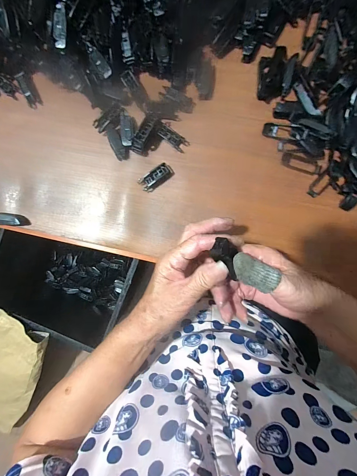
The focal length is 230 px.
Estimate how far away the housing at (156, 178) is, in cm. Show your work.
Endpoints: (142, 188), (170, 166)
True size ≈ 5.1 cm
Size in the image = √((170 − 142)² + (188 − 166)²) = 36 px
Distance = focal length × true size / size in the image = 230 × 5.1 / 36 = 32.6 cm
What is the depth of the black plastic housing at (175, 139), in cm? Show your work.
Endpoints: (158, 123), (188, 145)
True size ≈ 5.3 cm
Size in the image = √((188 − 158)² + (145 − 123)²) = 37 px
Distance = focal length × true size / size in the image = 230 × 5.3 / 37 = 32.9 cm
